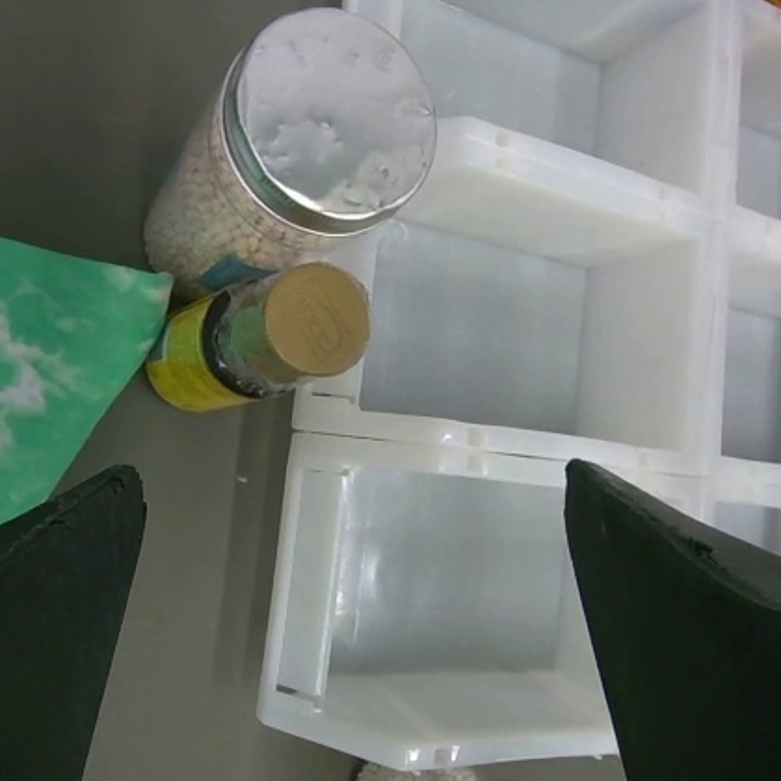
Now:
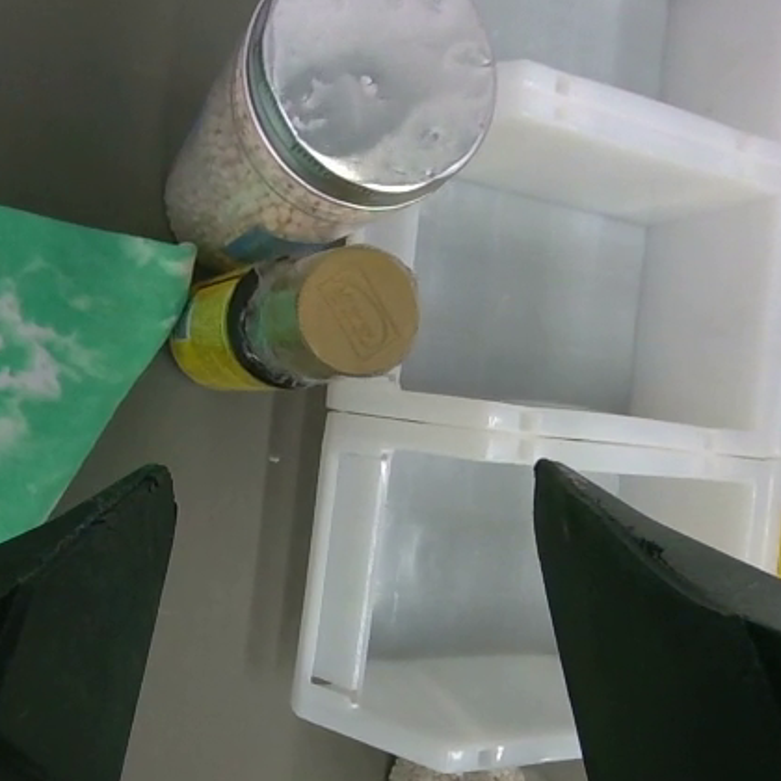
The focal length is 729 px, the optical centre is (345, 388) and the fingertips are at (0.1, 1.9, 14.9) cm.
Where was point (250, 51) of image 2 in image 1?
[225, 100]
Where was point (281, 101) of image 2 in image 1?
[252, 141]
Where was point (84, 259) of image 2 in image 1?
[70, 285]
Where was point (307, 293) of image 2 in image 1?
[273, 302]
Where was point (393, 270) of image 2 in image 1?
[348, 285]
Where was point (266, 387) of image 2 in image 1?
[236, 400]
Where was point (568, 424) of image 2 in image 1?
[513, 441]
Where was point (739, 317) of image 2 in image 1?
[668, 349]
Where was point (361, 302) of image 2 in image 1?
[320, 311]
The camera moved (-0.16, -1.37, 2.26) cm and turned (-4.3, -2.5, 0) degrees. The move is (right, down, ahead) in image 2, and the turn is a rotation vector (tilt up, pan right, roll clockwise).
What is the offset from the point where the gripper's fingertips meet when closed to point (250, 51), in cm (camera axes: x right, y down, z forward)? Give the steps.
Match in image 1: (225, 100)
Lens distortion: small, but the point shifts too little to triangulate reliably
Depth ≈ 15.5 cm
Right of the camera = (x - centre x) × depth / focal length = (250 - 345) × 15.5 / 729 = -2.0 cm
Down from the camera = (y - centre y) × depth / focal length = (51 - 388) × 15.5 / 729 = -7.2 cm
From the fingertips = (right, down, depth) - fingertips = (-2.0, -7.2, 15.5) - (0.1, 1.9, 14.9) = (-2.1, -9.1, 0.6) cm
Between the fingers? no
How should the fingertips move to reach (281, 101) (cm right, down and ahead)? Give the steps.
Match in image 1: (252, 141)
Lens distortion: small
Without the rotation = (252, 141) rotated by (4.3, 2.5, 0) degrees = (282, 80)
Disparity in y = 80 - 101 = -21 px
Pixels from centre = 80 - 388 = -308 px
Depth = (focal length × move down - pixels from centre × move ahead) / disparity = (729 × (-1.37) - (-308) × 2.26) / (-21) = (-998.73 - (-696.08)) / (-21) = -302.65 / (-21) = 14.4 cm
Right of the camera = (x - centre x) × depth / focal length = (281 - 345) × 14.4 / 729 = -1.3 cm
Down from the camera = (y - centre y) × depth / focal length = (101 - 388) × 14.4 / 729 = -5.7 cm
From the fingertips = (right, down, depth) - fingertips = (-1.3, -5.7, 14.4) - (0.1, 1.9, 14.9) = (-1.4, -7.6, -0.5) cm
Between the fingers? no
